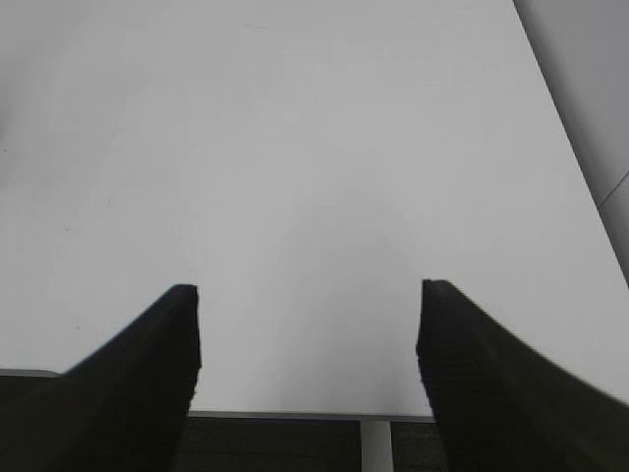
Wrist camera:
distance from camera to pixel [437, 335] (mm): 106
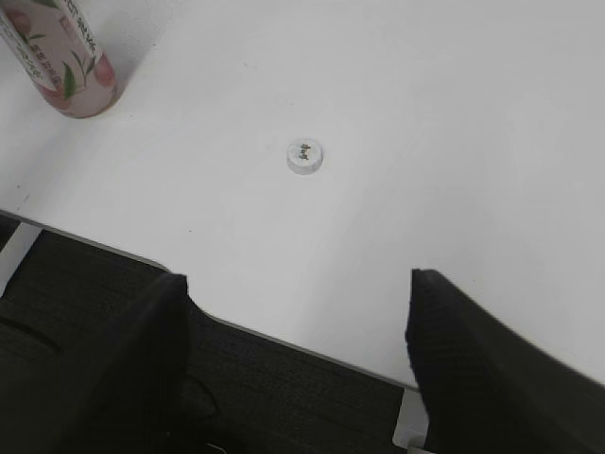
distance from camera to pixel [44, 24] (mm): 344
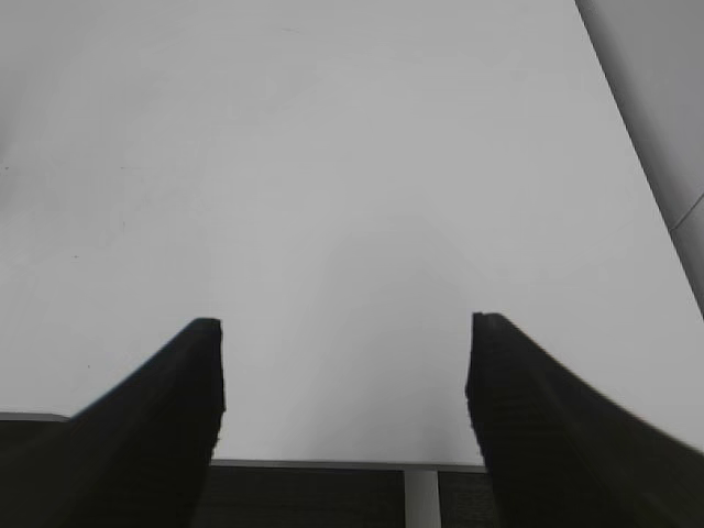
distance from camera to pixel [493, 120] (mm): 494
